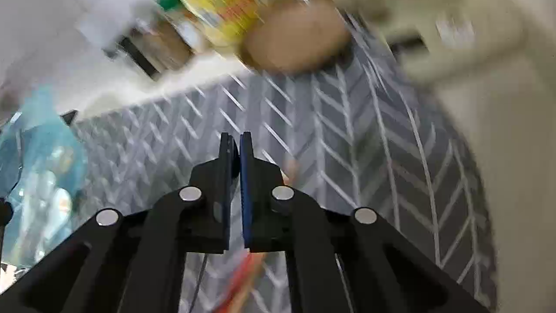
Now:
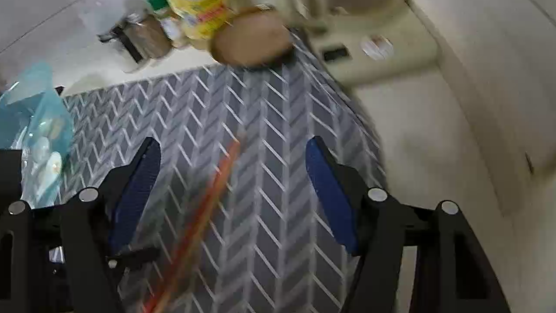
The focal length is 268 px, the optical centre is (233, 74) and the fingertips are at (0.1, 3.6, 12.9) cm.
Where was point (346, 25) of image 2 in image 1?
[412, 6]
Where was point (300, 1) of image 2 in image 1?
out of view
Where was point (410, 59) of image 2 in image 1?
[493, 43]
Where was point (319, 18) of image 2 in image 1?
out of view
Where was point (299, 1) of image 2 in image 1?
out of view
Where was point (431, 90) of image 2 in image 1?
[521, 82]
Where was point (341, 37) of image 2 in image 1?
[409, 21]
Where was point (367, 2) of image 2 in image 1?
out of view
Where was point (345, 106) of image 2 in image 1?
[432, 116]
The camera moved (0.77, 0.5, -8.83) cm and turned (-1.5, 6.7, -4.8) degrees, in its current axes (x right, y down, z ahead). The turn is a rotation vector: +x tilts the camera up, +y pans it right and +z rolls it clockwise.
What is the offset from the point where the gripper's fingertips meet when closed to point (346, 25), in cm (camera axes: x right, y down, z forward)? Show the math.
Same point in image 1: (412, 6)
Lens distortion: too large to triangulate
Depth by eye ≈ 30.0 cm
Right of the camera ≈ 13.6 cm
Down from the camera ≈ -5.8 cm
Offset = (right, down, depth) - fingertips = (13.6, -5.8, 30.0) - (0.1, 3.6, 12.9) = (13.5, -9.4, 17.1) cm
Is that point where the fingertips would close? no
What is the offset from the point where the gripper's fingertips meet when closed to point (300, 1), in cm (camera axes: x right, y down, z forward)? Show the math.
Same point in image 1: out of view, so can't triangulate
Depth by eye ≈ 28.9 cm
Right of the camera ≈ 7.6 cm
Down from the camera ≈ -8.2 cm
Offset = (right, down, depth) - fingertips = (7.6, -8.2, 28.9) - (0.1, 3.6, 12.9) = (7.5, -11.8, 16.0) cm
Is that point where the fingertips would close? no
